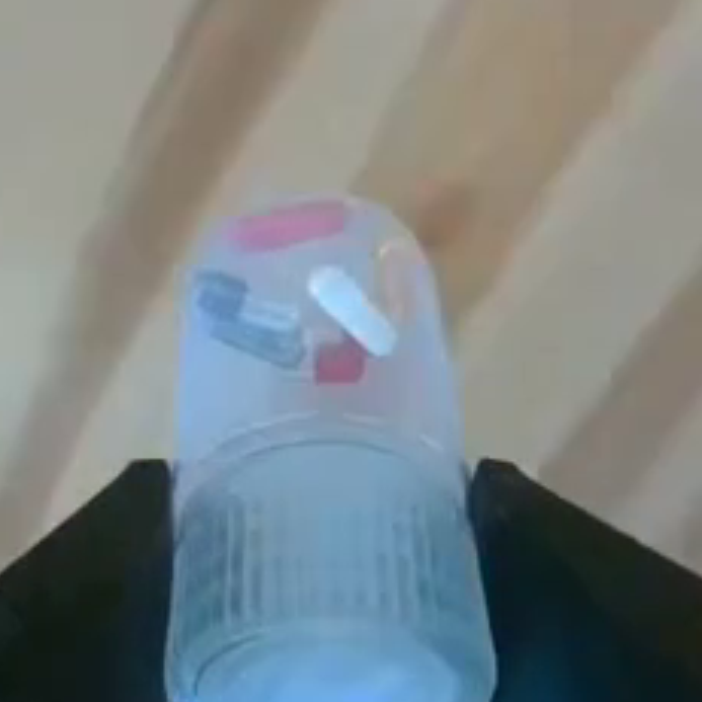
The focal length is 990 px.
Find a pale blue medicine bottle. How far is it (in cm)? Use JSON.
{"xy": [311, 493], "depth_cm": 9.4}
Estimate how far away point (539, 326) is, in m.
0.250
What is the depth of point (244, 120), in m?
0.210
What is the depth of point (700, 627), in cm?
6.8
